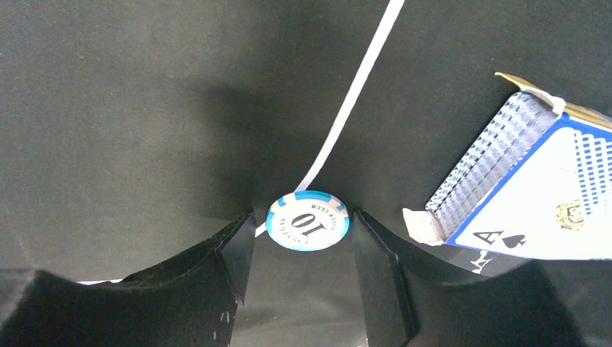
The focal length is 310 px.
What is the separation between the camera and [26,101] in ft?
0.36

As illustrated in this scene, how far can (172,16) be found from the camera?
0.09m

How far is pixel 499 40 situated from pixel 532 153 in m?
0.04

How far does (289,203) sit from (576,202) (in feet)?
0.38

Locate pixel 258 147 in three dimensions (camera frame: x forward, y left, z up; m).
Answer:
(0.125, 0.019, 0.012)

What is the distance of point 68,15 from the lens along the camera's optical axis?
0.09 meters

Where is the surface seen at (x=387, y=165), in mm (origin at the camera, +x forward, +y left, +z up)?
(133, -34, 5)

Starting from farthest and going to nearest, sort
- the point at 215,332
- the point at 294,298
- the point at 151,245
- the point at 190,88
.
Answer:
the point at 294,298 → the point at 151,245 → the point at 190,88 → the point at 215,332

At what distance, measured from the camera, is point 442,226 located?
0.453 ft

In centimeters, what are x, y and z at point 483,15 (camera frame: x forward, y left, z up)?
(9.6, -5.5, 5.0)

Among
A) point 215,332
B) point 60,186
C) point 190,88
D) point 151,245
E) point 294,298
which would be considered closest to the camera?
point 215,332

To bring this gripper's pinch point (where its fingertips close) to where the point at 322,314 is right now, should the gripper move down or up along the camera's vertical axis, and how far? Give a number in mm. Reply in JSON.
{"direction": "down", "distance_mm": 75}

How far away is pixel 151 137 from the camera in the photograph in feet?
0.40

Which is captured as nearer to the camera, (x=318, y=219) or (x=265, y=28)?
(x=265, y=28)

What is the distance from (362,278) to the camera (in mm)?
121

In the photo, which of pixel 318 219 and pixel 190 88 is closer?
pixel 190 88

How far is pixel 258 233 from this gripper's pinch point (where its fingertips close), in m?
0.03

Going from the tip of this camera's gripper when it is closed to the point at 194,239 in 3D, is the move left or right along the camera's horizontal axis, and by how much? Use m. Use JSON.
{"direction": "left", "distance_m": 0.056}

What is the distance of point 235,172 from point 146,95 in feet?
0.15

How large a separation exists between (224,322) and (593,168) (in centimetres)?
13.7

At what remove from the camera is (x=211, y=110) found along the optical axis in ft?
0.38

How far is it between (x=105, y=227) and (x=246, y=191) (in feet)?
0.25

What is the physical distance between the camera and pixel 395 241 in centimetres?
10.5

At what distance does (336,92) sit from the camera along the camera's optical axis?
0.11 metres

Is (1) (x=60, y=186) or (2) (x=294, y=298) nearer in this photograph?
(1) (x=60, y=186)

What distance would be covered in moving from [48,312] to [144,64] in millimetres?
88

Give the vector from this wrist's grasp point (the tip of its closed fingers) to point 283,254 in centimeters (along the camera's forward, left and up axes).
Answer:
(2.1, 1.1, -2.3)
